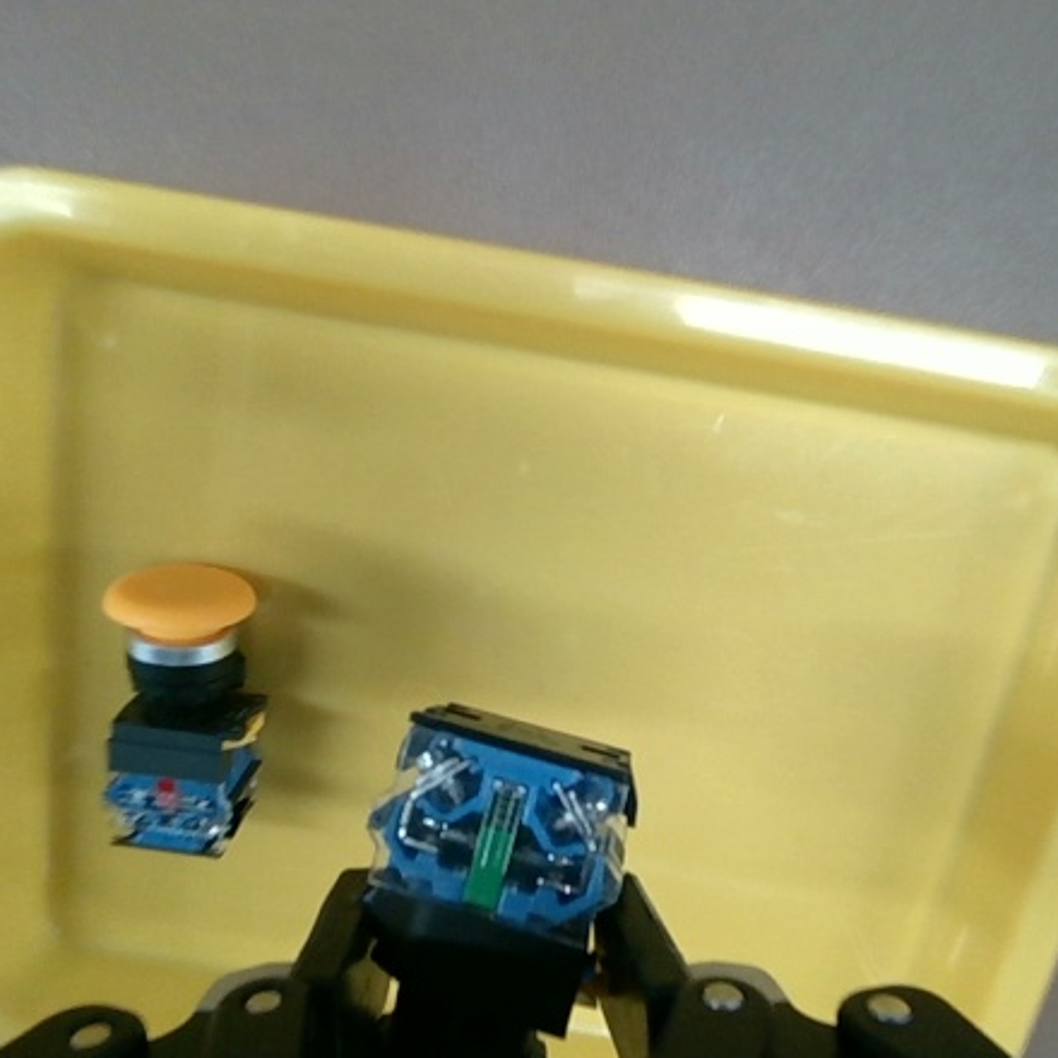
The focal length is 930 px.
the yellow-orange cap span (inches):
1.5
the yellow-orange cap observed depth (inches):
9.9
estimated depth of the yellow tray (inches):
10.4
